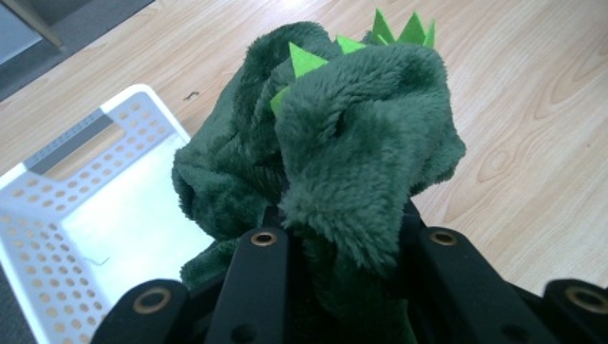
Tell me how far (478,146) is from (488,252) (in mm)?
107

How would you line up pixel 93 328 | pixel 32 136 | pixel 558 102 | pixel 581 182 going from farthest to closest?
1. pixel 32 136
2. pixel 558 102
3. pixel 581 182
4. pixel 93 328

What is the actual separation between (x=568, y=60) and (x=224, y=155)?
0.414 metres

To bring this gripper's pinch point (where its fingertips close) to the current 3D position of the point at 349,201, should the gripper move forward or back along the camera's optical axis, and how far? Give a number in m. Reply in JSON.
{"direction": "back", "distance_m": 0.048}

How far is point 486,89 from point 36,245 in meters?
0.470

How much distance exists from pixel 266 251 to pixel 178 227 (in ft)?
0.900

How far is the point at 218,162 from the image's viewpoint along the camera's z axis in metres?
0.120

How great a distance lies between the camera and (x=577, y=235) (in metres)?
0.281

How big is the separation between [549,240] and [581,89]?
0.175 metres

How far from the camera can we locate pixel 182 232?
0.311 metres

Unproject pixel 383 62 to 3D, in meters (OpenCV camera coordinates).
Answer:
(0.018, -0.025, 0.071)

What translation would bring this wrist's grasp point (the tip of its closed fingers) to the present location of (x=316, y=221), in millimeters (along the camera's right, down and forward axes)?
(-7, 3, -45)

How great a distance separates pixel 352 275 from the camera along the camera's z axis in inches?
2.73

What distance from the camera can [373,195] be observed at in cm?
6.5

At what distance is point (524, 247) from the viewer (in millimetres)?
282

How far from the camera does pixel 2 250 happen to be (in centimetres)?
24.3

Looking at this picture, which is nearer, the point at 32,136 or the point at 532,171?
the point at 532,171

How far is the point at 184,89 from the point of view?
37.5 cm

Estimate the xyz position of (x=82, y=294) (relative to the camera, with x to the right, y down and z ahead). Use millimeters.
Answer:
(-197, 109, 274)

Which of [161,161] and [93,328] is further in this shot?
[161,161]

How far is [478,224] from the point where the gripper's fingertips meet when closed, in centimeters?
24.0

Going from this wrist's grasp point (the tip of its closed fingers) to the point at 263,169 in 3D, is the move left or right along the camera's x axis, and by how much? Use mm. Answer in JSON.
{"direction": "left", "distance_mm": 23}

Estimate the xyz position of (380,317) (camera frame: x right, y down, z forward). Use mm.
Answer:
(18, 34, 72)

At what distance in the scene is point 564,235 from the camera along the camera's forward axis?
0.282m

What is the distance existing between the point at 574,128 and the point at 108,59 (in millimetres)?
548

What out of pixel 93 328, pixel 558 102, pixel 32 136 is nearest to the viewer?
pixel 93 328

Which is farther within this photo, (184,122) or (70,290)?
(184,122)
